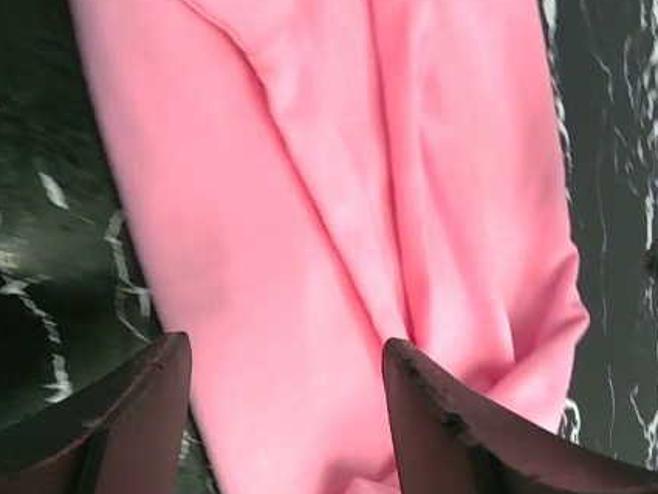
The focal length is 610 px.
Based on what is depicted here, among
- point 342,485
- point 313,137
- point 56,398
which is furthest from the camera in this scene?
point 342,485

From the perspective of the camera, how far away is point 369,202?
229 millimetres

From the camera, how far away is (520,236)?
298 millimetres

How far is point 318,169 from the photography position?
0.676 feet

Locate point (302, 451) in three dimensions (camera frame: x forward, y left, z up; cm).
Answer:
(21.6, 1.0, -7.5)

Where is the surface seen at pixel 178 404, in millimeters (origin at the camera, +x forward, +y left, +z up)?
(138, 35, -37)

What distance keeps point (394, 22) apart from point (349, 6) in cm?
1.9

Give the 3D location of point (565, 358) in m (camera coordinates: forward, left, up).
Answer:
(0.281, -0.109, -0.051)

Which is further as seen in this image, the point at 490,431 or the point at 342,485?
the point at 342,485

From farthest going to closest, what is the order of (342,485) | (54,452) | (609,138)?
1. (609,138)
2. (342,485)
3. (54,452)

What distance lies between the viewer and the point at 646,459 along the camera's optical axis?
0.414 m

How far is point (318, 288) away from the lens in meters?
0.215

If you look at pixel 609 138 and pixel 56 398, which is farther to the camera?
pixel 609 138

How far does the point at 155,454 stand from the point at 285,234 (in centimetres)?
10.3

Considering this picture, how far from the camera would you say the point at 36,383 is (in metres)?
0.162

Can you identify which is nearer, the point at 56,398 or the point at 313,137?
the point at 56,398

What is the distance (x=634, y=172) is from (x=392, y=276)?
22.8 centimetres

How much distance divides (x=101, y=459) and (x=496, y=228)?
23.7 centimetres

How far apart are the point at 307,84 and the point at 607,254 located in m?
0.242

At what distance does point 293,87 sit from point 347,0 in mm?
46

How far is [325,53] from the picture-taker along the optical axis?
8.48 inches

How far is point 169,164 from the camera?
7.00 inches

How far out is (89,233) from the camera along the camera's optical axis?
171 mm
